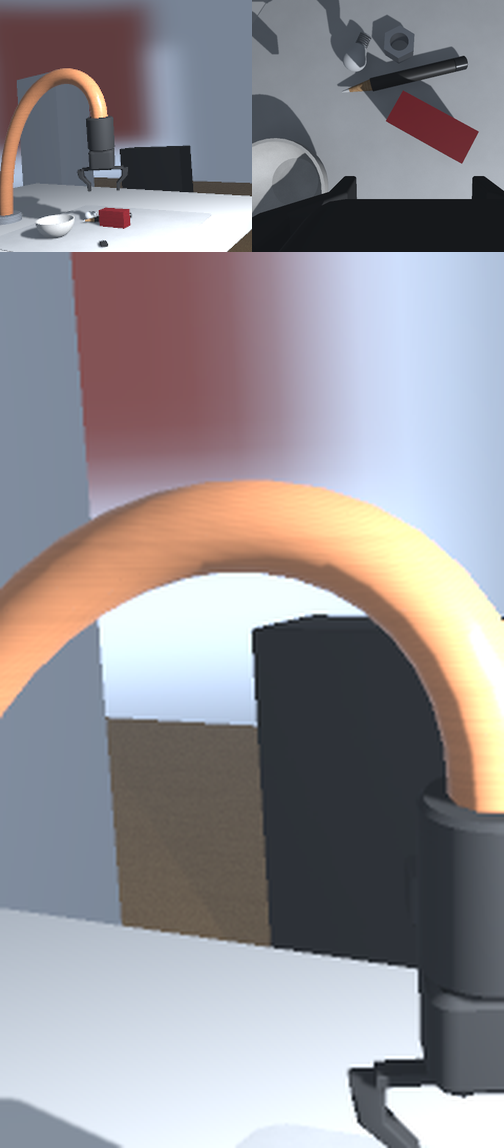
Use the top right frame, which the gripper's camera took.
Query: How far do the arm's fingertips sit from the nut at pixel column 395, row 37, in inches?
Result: Around 6.6 inches to the nut at pixel column 395, row 37.
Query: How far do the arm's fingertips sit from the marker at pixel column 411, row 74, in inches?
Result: Around 5.1 inches to the marker at pixel column 411, row 74.
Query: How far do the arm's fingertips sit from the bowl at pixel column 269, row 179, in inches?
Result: Around 7.1 inches to the bowl at pixel column 269, row 179.
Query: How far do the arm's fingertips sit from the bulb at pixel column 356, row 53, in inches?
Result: Around 5.9 inches to the bulb at pixel column 356, row 53.
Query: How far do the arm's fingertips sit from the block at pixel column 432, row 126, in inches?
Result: Around 2.9 inches to the block at pixel column 432, row 126.
